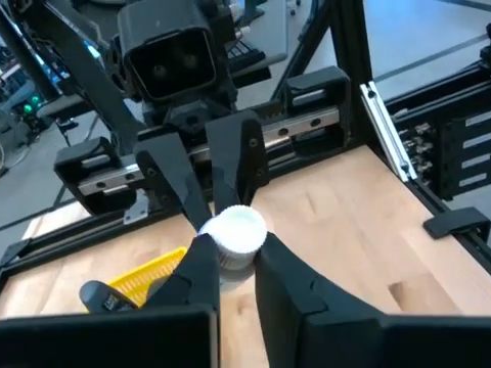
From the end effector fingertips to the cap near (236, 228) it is 1.4 cm.
